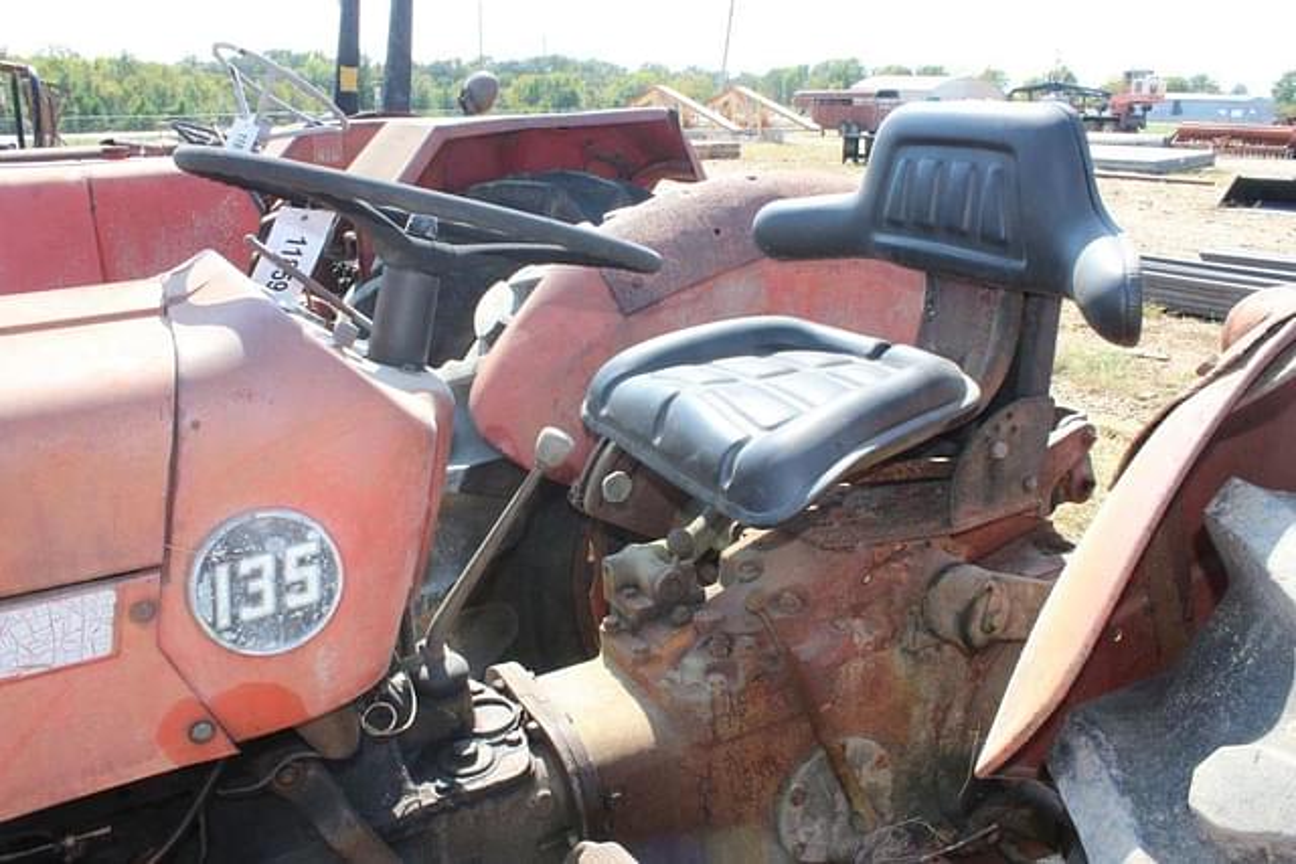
Input: how long is the control lever actually, not in the image
Roughly is fine. Tell me briefly.
Output: At its longest, the control lever measures roughly 0.4m.
Input: how long is the seat cushion actually, not in the image
Roughly is fine. Tell me briefly.
Output: The estimated length of the seat cushion is 0.5m.
Input: teleop here, will the metal pipe at (403, 318) fit between the pads at 0.1m open?
Output: Yes
Input: Please, the length of the black vinyl seat at (857, 385)? Roughly is fine. Tell me briefly.
Output: The actual length of the black vinyl seat at (857, 385) is close to 0.6m.
Input: Would the massey ferguson 135 badge go between two walls 0.3m apart?
Output: Yes
